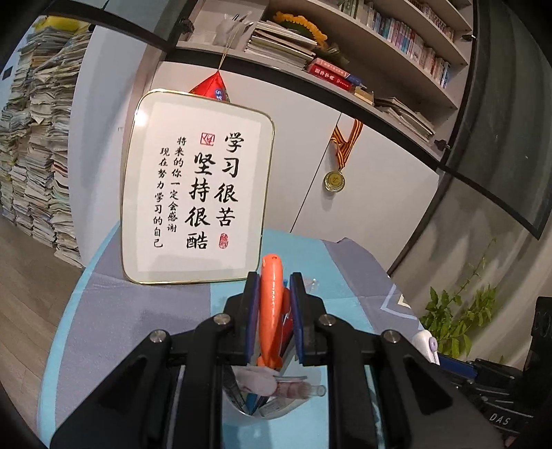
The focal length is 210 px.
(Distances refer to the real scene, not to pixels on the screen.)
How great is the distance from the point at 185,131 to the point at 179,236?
5.07 inches

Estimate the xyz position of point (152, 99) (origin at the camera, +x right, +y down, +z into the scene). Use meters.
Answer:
(-0.150, -0.151, 0.188)

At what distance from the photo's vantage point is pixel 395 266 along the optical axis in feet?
2.951

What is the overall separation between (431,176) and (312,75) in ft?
1.898

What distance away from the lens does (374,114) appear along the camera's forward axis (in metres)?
0.534

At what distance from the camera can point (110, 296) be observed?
182 millimetres

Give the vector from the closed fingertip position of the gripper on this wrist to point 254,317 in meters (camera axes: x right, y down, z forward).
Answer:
(-0.010, 0.005, -0.045)

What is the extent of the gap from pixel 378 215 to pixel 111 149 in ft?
2.865

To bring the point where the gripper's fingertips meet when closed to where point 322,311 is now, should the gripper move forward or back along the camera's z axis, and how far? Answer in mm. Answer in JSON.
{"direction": "back", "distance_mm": 44}

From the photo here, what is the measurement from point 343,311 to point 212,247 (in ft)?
0.743

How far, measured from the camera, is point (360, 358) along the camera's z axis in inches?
2.09

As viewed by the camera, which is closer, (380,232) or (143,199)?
(143,199)

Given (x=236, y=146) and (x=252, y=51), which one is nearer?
(x=236, y=146)

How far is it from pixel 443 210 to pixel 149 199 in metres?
1.000

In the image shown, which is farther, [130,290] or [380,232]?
[380,232]

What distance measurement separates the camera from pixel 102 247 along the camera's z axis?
0.757 ft

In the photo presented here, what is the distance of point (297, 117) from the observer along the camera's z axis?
50.3 centimetres

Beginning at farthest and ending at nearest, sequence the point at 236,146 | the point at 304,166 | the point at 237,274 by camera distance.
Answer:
1. the point at 304,166
2. the point at 237,274
3. the point at 236,146

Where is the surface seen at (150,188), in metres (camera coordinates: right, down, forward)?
(-0.147, -0.043, 0.211)

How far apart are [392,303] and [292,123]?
49.1 centimetres

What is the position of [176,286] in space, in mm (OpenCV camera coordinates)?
(-130, 78, 244)

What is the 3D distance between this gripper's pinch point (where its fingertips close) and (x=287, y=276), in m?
0.216

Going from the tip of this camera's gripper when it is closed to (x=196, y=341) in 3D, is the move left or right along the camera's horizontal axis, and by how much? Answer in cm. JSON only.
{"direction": "left", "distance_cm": 2.8}

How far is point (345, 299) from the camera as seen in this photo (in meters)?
0.337

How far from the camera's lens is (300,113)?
1.634 ft

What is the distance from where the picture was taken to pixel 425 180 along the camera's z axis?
65.7 cm

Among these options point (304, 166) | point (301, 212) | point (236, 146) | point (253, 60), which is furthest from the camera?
point (301, 212)
